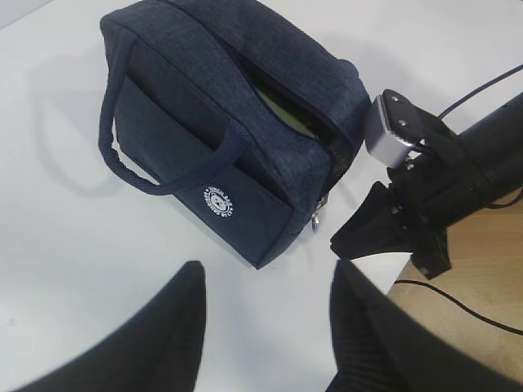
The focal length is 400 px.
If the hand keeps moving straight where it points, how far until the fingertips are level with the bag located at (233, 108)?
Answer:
15.7 cm
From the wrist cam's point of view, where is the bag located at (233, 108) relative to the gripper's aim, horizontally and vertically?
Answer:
left 2.2 cm, up 2.8 cm
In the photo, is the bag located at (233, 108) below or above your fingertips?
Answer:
above
